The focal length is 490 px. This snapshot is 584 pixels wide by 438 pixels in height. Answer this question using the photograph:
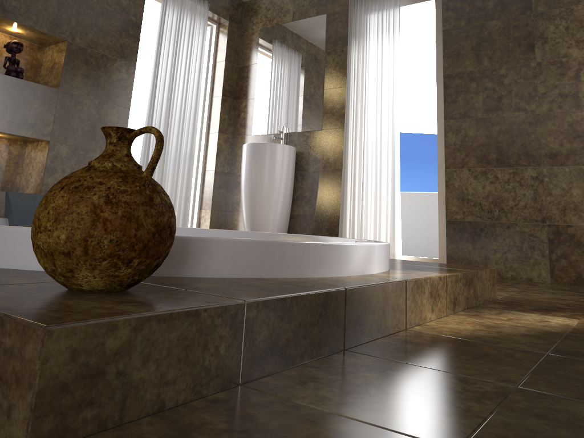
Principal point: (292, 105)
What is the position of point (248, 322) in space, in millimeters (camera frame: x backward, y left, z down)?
(-793, 70, 349)

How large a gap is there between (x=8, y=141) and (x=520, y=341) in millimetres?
3298

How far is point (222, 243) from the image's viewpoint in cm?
112

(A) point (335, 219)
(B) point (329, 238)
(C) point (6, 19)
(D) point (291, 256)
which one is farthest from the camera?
(A) point (335, 219)

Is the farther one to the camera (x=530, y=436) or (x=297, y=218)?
(x=297, y=218)

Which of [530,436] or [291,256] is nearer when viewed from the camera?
[530,436]

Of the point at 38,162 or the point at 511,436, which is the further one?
the point at 38,162

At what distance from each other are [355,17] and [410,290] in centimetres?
318

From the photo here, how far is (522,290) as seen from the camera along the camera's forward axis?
2.52 metres

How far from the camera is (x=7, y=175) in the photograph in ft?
10.9

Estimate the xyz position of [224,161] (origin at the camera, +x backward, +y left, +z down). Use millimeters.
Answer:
(-4669, 640, 526)

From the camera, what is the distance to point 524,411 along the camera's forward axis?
719mm

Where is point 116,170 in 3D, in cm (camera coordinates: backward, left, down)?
(-81, 29, 11)

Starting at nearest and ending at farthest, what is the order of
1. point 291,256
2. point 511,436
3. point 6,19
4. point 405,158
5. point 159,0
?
1. point 511,436
2. point 291,256
3. point 6,19
4. point 159,0
5. point 405,158

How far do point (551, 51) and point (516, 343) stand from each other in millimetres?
2609

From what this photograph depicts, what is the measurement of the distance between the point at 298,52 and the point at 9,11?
233 cm

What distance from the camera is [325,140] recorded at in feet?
13.7

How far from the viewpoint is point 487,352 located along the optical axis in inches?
42.4

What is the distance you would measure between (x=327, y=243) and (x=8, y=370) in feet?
2.78

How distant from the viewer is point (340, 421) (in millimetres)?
641

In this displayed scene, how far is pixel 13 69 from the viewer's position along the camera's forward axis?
3174mm

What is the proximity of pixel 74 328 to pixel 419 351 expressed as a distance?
2.53ft

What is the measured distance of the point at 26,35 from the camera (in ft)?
11.2
